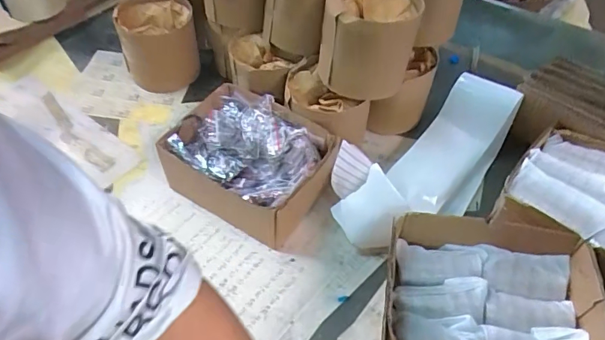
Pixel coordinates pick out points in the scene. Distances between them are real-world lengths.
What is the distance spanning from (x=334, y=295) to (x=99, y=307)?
12.88 inches

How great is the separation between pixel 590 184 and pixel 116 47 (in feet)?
2.540

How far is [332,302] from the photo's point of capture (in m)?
0.529

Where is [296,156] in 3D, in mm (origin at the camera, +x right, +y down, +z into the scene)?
(-7, -17, 571)

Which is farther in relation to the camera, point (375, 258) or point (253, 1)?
point (253, 1)

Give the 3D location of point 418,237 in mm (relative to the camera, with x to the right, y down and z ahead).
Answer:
(133, 78, 518)

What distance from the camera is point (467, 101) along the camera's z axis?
24.67 inches

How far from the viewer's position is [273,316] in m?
0.519

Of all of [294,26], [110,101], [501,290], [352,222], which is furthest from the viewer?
[110,101]

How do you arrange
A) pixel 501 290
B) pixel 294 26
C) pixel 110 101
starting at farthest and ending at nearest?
pixel 110 101 → pixel 294 26 → pixel 501 290

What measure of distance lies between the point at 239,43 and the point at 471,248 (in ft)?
1.450

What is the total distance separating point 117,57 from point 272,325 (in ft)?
1.866

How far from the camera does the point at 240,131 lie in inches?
22.97

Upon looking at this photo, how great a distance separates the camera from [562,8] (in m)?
1.038

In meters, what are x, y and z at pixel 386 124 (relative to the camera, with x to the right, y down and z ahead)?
(0.127, -0.069, 0.678)

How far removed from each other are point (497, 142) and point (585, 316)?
250 millimetres

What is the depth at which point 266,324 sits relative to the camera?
51.7 centimetres

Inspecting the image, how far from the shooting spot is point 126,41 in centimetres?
70.3

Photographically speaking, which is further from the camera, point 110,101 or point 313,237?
point 110,101

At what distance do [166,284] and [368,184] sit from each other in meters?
0.286

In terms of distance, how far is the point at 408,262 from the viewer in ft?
1.707

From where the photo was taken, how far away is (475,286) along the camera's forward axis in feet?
1.618

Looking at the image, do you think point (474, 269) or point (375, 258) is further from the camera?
point (375, 258)
